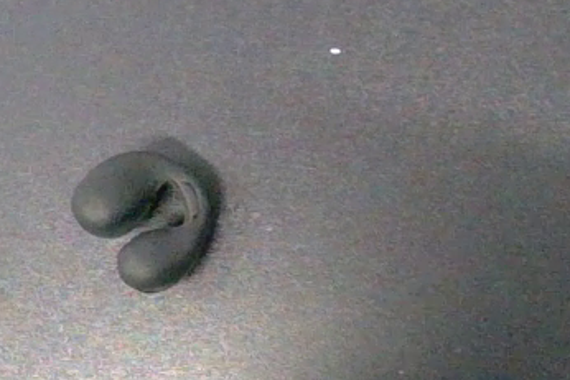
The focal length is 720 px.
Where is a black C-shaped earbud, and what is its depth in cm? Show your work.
Position in the image: (140, 193)
Edge pixels: (108, 159), (191, 267)
Apparent size = √((191 - 108)² + (267 - 159)²) = 136 px
Real size ≈ 2.6 cm
Distance from the camera = focal length × real size / apparent size = 720 × 2.6 / 136 = 13.8 cm
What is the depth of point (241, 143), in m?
0.138
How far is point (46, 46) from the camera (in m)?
0.156
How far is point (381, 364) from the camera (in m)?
0.123
